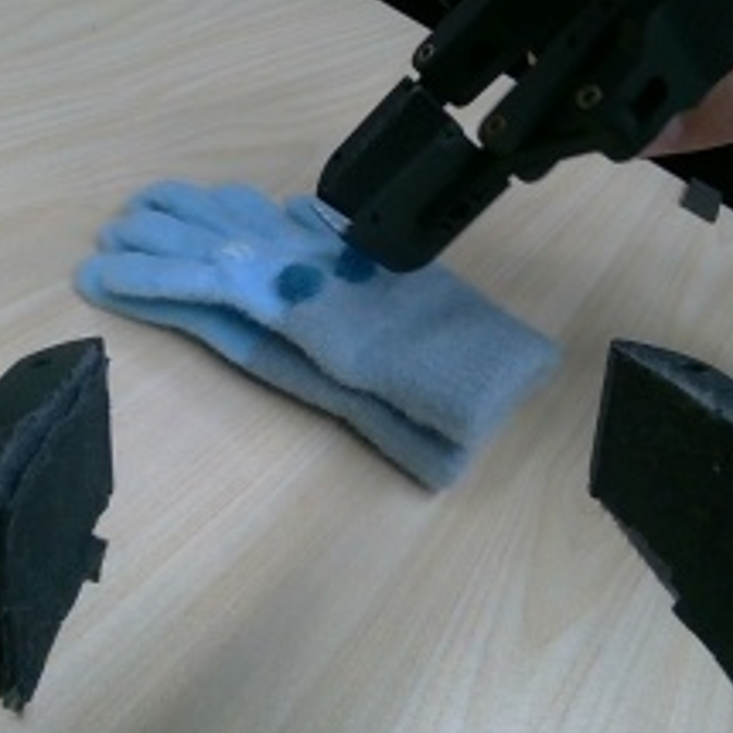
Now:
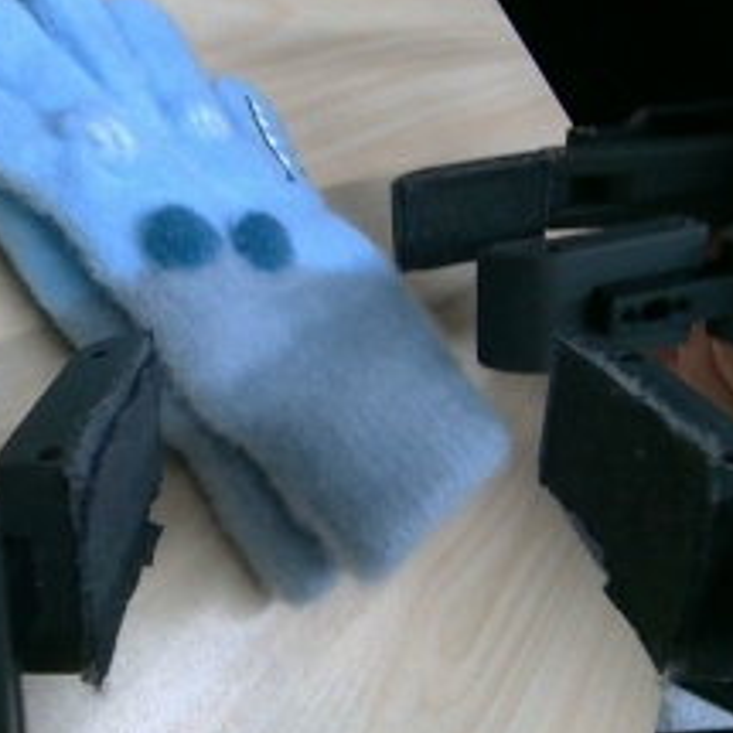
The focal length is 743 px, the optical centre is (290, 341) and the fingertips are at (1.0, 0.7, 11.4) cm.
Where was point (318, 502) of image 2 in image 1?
[424, 405]
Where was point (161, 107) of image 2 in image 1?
[261, 235]
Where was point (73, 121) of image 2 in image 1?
[215, 252]
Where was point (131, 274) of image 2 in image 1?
[277, 313]
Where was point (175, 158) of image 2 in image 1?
[278, 251]
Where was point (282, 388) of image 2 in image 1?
[384, 348]
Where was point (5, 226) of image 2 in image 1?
[200, 325]
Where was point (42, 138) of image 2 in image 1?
[204, 267]
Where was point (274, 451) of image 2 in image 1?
[388, 385]
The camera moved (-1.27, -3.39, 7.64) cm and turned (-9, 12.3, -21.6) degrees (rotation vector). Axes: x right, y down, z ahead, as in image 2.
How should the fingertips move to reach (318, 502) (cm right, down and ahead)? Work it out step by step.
Match in image 1: (424, 405)
Lens distortion: small
Corrected for the turn = (424, 405) rotated by (9, -12.3, 21.6) degrees = (256, 305)
Disparity in y = 305 - 502 = -197 px
Pixels from centre = 305 - 341 = -36 px
Depth = (focal length * move down - pixels from centre * move ahead) / disparity = (743 * (-3.39) - (-36) * 7.64) / (-197) = (-2518.77 - (-275.04)) / (-197) = -2243.73 / (-197) = 11.4 cm
Right of the camera = (x - centre x) * depth / focal length = (318 - 290) * 11.4 / 743 = 0.4 cm
Down from the camera = (y - centre y) * depth / focal length = (502 - 341) * 11.4 / 743 = 2.5 cm
From the fingertips = (right, down, depth) - fingertips = (0.4, 2.5, 11.4) - (1.0, 0.7, 11.4) = (-0.6, 1.8, 0.0) cm
Would the fingertips close on that exact spot? maybe
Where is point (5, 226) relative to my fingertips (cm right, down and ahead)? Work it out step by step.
Match in image 1: (200, 325)
Lens distortion: small
Corrected for the turn = (200, 325) rotated by (9, -12.3, 21.6) degrees = (67, 140)
Disparity in y = 140 - 226 = -86 px
Pixels from centre = 140 - 341 = -201 px
Depth = (focal length * move down - pixels from centre * move ahead) / disparity = (743 * (-3.39) - (-201) * 7.64) / (-86) = (-2518.77 - (-1535.64)) / (-86) = -983.13 / (-86) = 11.4 cm
Right of the camera = (x - centre x) * depth / focal length = (5 - 290) * 11.4 / 743 = -4.4 cm
Down from the camera = (y - centre y) * depth / focal length = (226 - 341) * 11.4 / 743 = -1.8 cm
From the fingertips = (right, down, depth) - fingertips = (-4.4, -1.8, 11.4) - (1.0, 0.7, 11.4) = (-5.4, -2.5, 0.0) cm
Would the fingertips close on that exact spot? no
